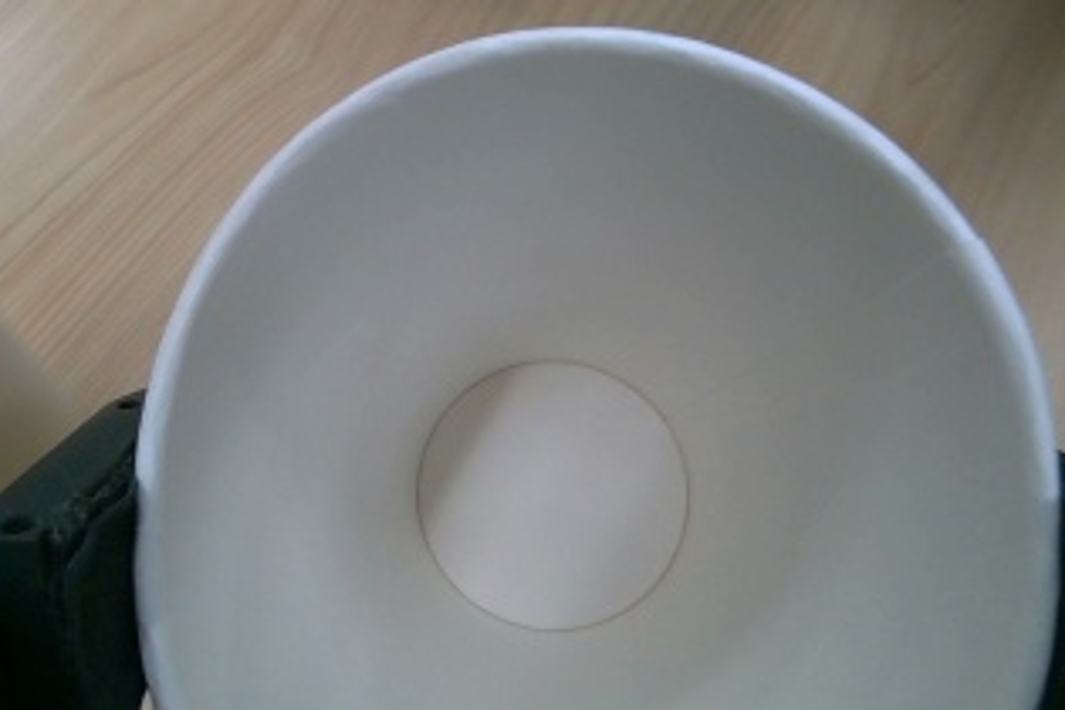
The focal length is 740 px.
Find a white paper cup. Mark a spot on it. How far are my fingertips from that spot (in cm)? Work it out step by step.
Where the fingertips would meet: pixel (515, 454), depth ~ 11.4 cm
White paper cup: pixel (600, 441), depth ~ 13.3 cm
Ahead = object depth - fingertip depth = 13.3 - 11.4 = 1.9 cm
Right of the fingertips ~ 1.7 cm
Down from the fingertips ~ -0.1 cm
Straight-line distance = sqrt(ahead**2 + right**2 + down**2) = sqrt(1.9**2 + 1.7**2 + (-0.1)**2) = 2.6 cm
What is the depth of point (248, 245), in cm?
7.4
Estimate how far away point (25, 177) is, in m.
0.22
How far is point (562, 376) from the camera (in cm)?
13.4
